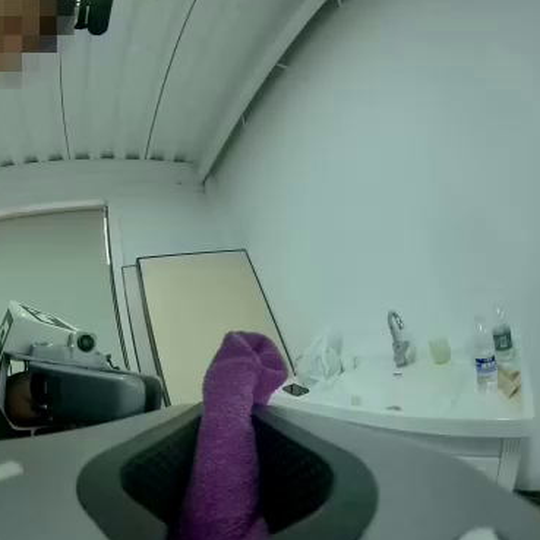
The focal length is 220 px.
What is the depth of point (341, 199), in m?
1.090
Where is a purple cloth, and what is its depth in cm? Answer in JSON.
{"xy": [226, 489], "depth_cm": 6.7}
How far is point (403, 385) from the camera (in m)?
0.734
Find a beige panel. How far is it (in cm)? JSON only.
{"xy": [202, 319], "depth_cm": 154.5}
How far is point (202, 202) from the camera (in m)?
2.302
